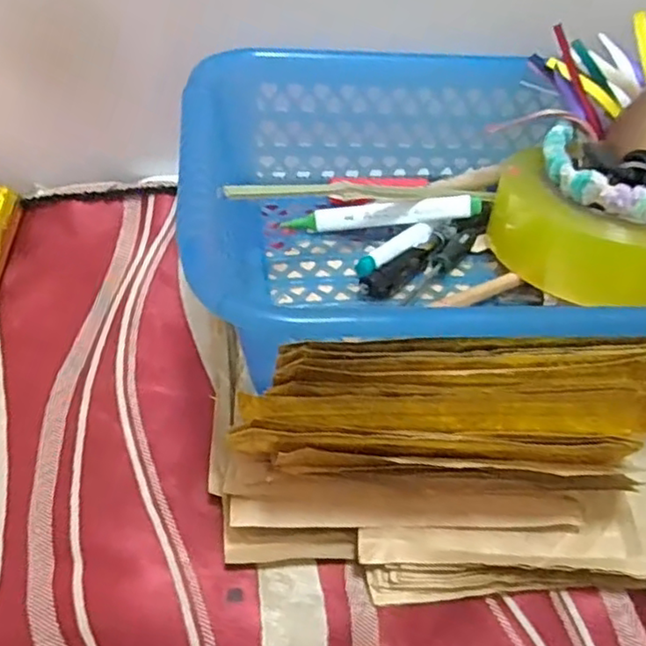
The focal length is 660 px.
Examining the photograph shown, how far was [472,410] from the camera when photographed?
252 millimetres

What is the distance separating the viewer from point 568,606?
0.277 metres

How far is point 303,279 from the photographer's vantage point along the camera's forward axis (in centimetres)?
36.1

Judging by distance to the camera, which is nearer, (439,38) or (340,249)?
(340,249)

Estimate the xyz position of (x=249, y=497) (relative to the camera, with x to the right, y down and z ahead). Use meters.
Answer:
(-0.032, 0.075, 0.278)

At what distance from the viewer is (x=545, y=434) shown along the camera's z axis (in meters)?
0.255

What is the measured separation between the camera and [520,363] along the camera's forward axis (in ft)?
0.810

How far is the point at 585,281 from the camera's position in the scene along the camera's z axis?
354 mm

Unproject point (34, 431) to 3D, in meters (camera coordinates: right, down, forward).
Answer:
(-0.143, 0.054, 0.320)

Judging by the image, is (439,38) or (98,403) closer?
(98,403)

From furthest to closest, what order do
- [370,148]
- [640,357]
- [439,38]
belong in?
[439,38], [370,148], [640,357]

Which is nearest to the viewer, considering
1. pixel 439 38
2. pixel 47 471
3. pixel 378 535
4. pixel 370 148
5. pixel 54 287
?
pixel 378 535

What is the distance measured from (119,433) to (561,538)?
0.206 meters

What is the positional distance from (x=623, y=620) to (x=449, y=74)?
30.9cm

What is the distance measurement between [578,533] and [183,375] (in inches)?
7.90

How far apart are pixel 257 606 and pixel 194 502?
0.059 meters

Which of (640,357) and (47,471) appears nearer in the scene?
(640,357)

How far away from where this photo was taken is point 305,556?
11.13 inches

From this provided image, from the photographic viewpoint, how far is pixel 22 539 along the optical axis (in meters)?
0.286

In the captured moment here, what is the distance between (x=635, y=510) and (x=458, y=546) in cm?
7.8

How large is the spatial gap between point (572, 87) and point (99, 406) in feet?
1.031

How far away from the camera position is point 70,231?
40.6 cm

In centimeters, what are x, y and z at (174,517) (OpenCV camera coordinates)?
(-6.7, 8.7, 29.0)
